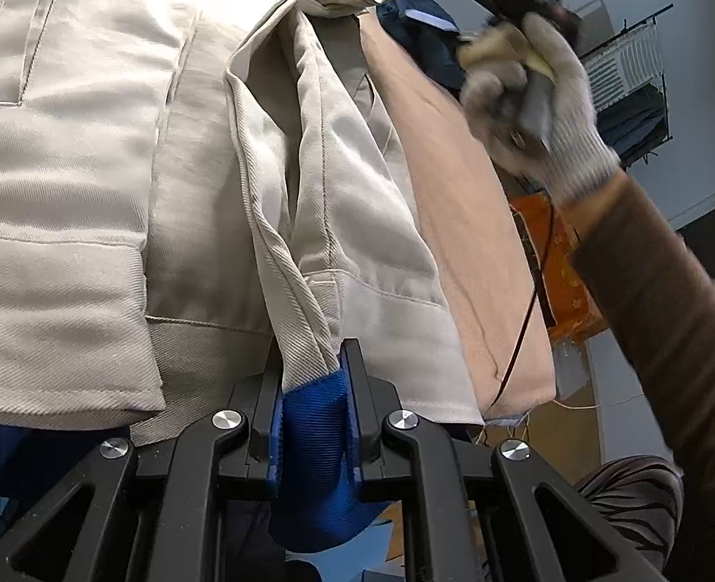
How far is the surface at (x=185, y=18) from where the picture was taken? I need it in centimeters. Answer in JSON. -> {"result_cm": 16.7}
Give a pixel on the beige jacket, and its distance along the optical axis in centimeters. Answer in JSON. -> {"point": [84, 130], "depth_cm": 10.3}
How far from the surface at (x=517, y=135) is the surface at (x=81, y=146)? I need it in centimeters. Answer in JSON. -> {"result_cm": 23.8}
